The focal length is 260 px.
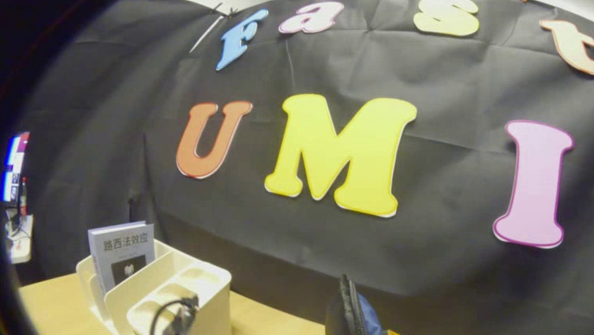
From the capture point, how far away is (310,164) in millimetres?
626

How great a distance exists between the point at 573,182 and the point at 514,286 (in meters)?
0.29

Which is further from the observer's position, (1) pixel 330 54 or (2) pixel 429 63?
(1) pixel 330 54

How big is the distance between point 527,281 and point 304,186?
56.6 cm

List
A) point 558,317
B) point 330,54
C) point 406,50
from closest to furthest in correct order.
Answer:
point 558,317 → point 406,50 → point 330,54

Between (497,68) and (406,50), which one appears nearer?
(497,68)

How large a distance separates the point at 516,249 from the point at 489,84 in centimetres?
43.1

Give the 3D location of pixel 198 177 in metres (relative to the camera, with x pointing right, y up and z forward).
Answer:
(-0.313, -0.015, 0.782)

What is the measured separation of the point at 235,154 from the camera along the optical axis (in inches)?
29.56

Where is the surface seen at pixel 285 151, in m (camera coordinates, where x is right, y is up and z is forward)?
(-0.031, 0.048, 0.670)

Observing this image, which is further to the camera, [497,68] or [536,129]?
[497,68]

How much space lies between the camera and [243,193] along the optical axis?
709 millimetres

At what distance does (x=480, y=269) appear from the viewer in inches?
15.08

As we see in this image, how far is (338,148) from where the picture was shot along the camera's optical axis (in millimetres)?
599

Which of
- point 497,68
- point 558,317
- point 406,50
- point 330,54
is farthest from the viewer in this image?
point 330,54

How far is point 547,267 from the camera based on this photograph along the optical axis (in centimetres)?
30.0

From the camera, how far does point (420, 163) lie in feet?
1.63

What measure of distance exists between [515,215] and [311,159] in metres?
0.47

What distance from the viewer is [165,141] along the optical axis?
831 millimetres

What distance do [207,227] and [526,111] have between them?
2.965 ft

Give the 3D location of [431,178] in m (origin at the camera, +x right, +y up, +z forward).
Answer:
(0.268, -0.014, 0.478)

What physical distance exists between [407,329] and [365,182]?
0.40 m

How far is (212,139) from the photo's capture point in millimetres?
794
